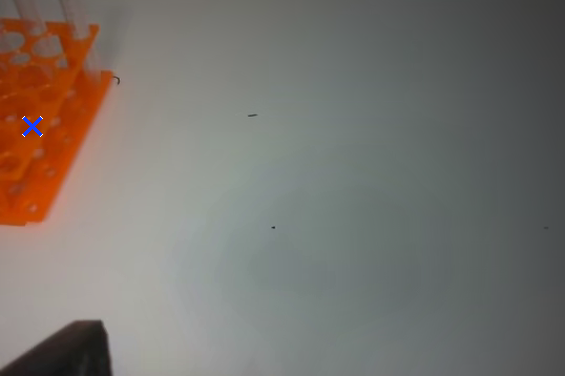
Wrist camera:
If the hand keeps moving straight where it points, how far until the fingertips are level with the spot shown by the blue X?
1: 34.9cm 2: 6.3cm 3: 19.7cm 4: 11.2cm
1
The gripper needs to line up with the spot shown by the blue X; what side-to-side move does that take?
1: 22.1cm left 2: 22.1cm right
1
